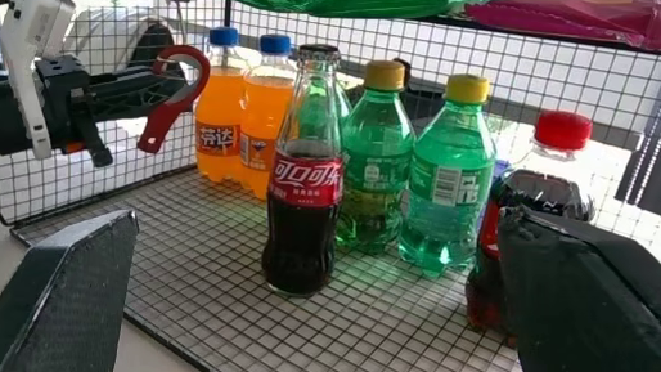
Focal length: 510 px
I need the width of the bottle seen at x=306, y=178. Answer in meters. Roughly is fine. 0.05 m
